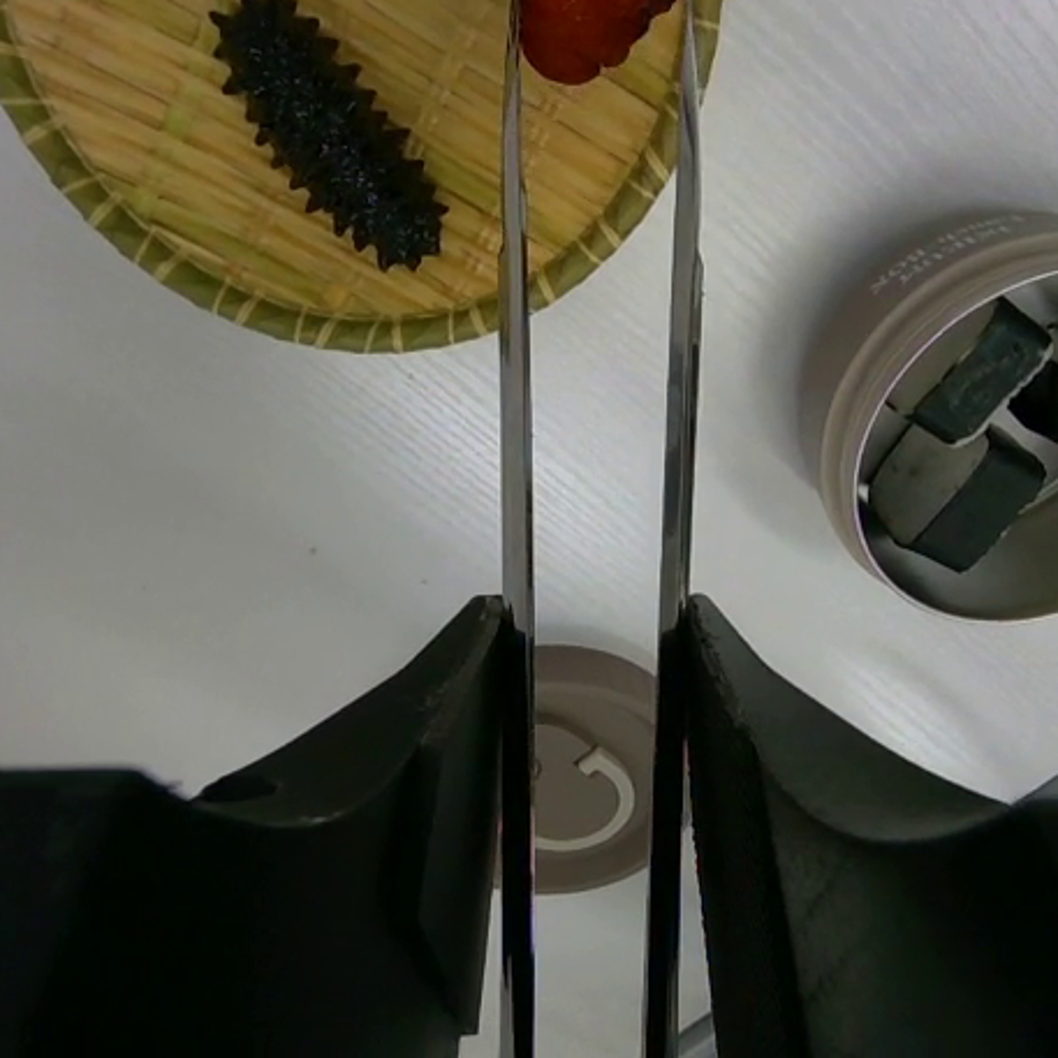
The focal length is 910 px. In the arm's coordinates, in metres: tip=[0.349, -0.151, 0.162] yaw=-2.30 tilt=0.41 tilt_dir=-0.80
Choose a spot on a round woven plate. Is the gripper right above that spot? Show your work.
Round woven plate: at (96, 38)
Spot straight below the gripper: (579, 357)
Error right in the picture ≈ -0.118 m
Error up in the picture ≈ 0.090 m
Picture right, in the arm's axes = (cos(yaw), sin(yaw)) = (cos(-2.30), sin(-2.30)) = (-0.666, -0.746)
Picture up, in the arm's axes = (-sin(yaw), cos(yaw)) = (0.746, -0.666)
Move = error right * picture right + error up * picture up = -0.118 * (-0.666, -0.746) + 0.090 * (0.746, -0.666) = (0.146, 0.028) m
Goal = tip + move = (0.349, -0.151) + (0.146, 0.028) = (0.495, -0.123) m
Length of the move = sqrt(0.146^2 + 0.028^2) = 0.149 m
Lined up (within 0.02 m)? 0.149 >= 0.02, so no
